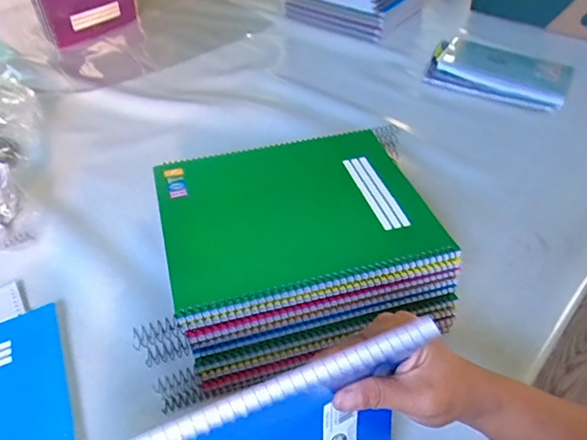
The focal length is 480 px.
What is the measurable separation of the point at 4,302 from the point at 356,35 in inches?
31.61

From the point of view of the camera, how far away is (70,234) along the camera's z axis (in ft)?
1.89

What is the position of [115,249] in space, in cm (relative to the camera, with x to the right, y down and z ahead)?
(-20.7, 3.4, 56.0)

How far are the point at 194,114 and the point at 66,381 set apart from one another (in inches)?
18.56

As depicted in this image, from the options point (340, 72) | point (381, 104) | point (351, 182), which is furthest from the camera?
point (340, 72)

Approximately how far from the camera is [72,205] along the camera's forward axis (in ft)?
2.02

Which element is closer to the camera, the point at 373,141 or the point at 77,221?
the point at 373,141

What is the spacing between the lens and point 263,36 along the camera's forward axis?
109.1 centimetres

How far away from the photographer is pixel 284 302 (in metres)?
0.40

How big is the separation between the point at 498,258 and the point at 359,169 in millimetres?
204

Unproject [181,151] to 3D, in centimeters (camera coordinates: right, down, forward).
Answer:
(-16.5, -10.1, 71.1)

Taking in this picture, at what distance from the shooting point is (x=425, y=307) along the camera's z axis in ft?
1.47

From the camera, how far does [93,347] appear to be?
18.65 inches

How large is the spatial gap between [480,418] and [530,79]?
70.3cm

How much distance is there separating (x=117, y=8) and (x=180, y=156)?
1.681 ft

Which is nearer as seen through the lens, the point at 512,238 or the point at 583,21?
the point at 512,238

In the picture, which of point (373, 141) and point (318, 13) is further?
point (318, 13)

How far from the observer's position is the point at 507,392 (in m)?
0.33

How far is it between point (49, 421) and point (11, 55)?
0.79 meters

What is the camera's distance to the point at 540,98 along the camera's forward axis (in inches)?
31.84

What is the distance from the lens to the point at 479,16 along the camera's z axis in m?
1.11

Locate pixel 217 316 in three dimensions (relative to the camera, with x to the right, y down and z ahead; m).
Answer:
(-0.060, 0.077, 0.384)

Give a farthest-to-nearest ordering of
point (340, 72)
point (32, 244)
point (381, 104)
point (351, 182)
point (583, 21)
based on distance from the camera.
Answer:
point (583, 21), point (340, 72), point (381, 104), point (32, 244), point (351, 182)
